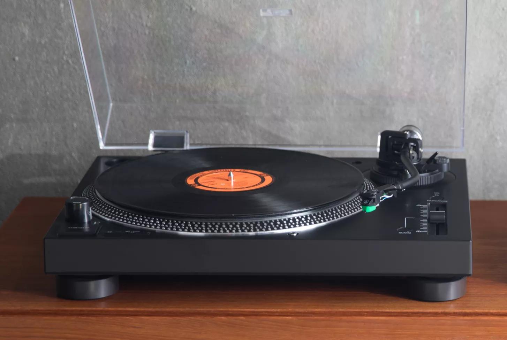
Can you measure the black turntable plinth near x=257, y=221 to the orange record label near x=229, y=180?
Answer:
15.0 cm
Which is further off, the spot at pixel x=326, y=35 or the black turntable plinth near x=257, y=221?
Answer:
the spot at pixel x=326, y=35
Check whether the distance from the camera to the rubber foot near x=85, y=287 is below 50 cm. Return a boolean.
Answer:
false
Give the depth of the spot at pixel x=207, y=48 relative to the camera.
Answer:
130.3 cm
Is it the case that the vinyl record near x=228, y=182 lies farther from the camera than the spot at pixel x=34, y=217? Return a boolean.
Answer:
false
